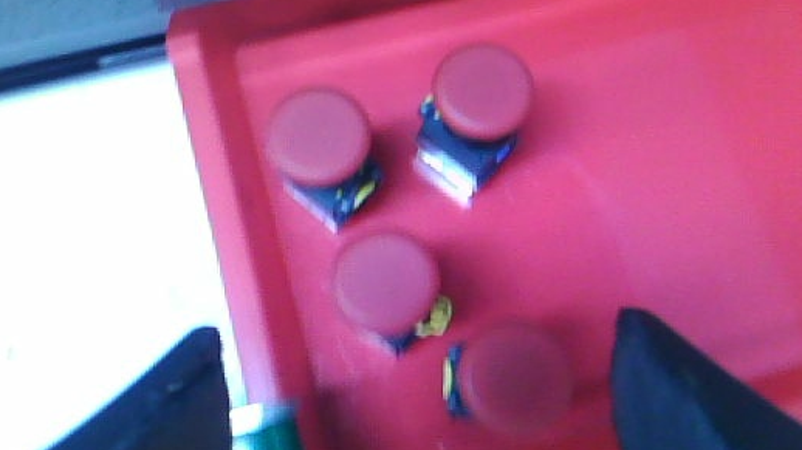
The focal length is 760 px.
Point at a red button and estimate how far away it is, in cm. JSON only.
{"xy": [319, 129], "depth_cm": 27.1}
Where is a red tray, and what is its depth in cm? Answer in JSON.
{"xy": [708, 172], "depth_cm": 35.5}
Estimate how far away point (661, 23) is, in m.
0.38
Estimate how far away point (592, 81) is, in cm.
36.6
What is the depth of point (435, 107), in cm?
28.4
